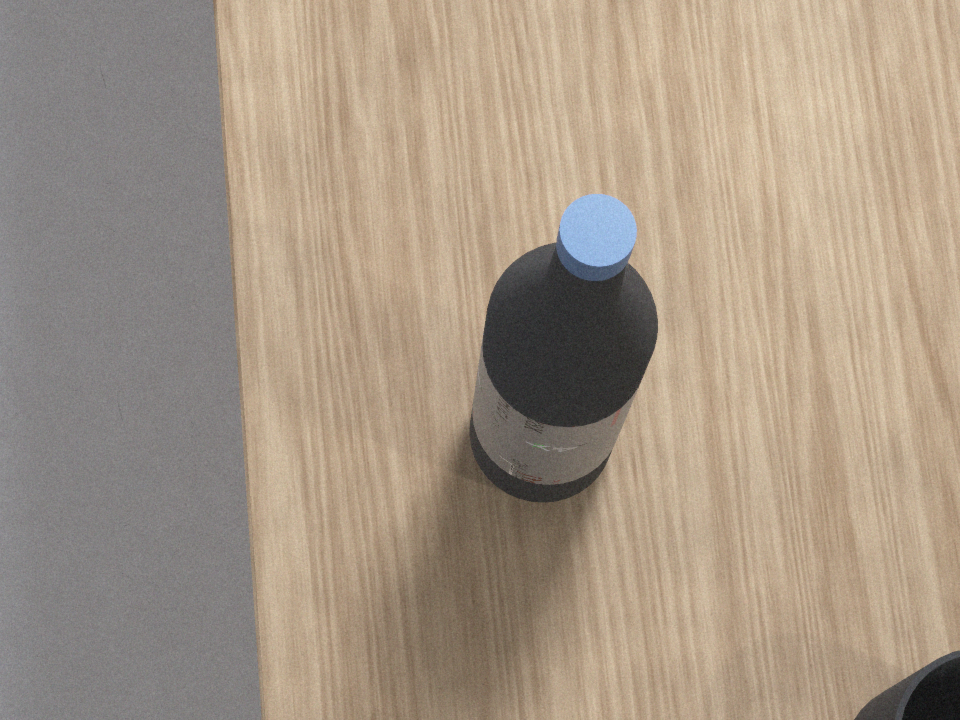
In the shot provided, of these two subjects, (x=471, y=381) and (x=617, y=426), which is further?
(x=471, y=381)

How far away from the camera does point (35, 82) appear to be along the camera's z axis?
6.871ft

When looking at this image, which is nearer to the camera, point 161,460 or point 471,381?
point 471,381

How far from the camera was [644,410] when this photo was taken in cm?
109.2

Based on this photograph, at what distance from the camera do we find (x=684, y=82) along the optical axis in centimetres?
114.9

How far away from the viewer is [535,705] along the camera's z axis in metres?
1.044

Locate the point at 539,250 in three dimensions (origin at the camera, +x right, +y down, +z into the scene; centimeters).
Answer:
(2.6, -4.8, 90.5)

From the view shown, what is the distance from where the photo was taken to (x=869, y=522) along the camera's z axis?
108.0 centimetres

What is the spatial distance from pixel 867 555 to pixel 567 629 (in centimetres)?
16.2

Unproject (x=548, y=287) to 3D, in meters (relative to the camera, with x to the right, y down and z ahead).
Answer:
(0.028, -0.030, 0.851)

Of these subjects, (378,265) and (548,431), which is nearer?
(548,431)

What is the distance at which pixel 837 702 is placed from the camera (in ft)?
3.449

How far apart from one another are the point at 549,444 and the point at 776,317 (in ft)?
0.673

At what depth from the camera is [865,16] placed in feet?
3.826

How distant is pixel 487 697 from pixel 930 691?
0.226 metres

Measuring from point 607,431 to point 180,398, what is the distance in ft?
3.592

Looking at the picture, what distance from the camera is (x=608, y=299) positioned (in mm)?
840
